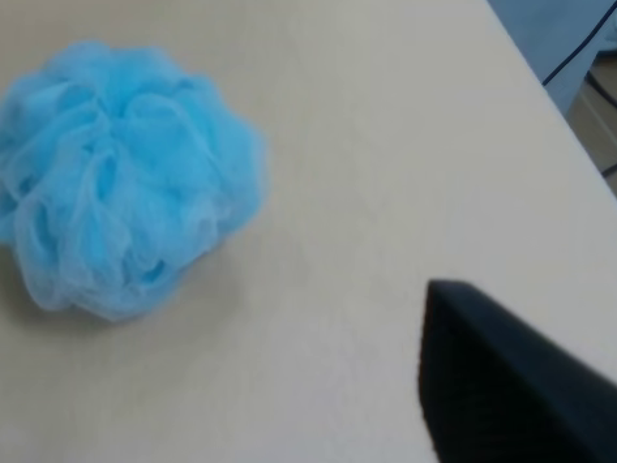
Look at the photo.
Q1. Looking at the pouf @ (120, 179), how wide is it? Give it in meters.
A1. ~0.125 m

